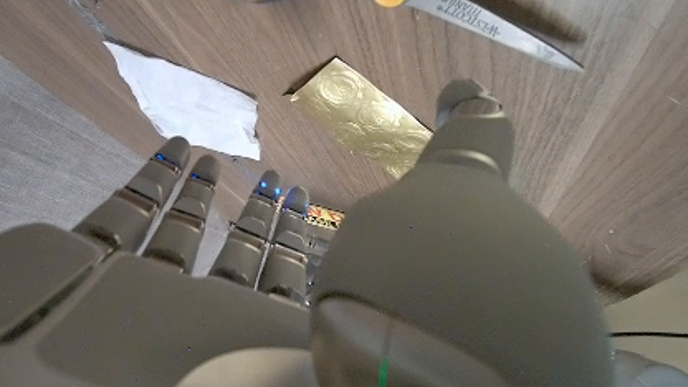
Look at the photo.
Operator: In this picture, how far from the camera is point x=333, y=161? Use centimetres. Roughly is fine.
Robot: 39cm
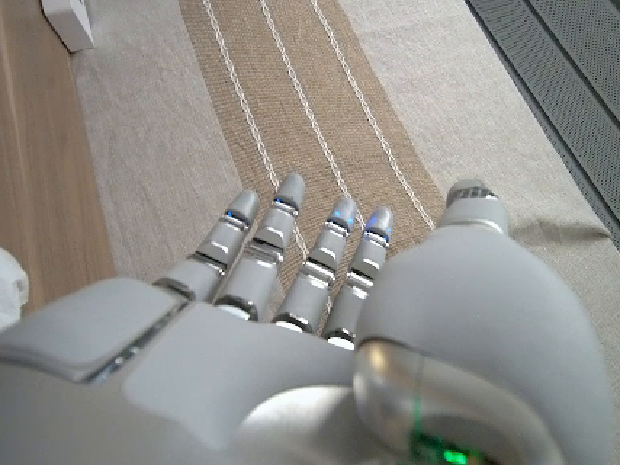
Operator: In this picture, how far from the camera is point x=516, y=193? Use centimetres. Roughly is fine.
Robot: 57cm
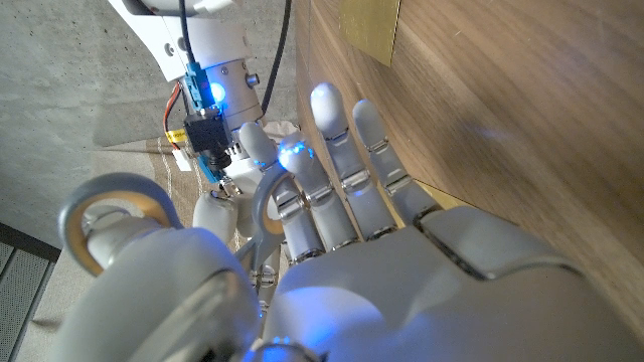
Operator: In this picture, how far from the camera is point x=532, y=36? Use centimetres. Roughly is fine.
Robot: 13cm
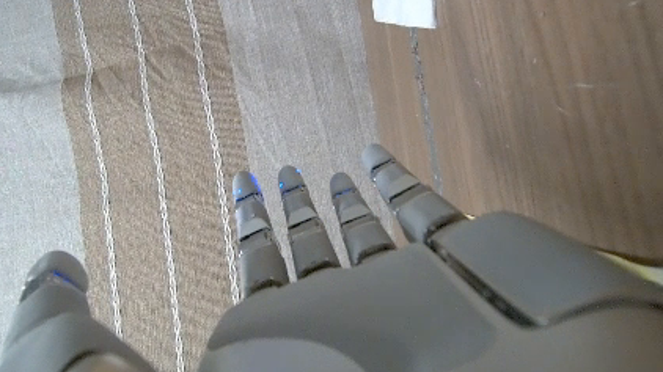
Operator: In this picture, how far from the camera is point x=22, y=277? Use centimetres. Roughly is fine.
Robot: 55cm
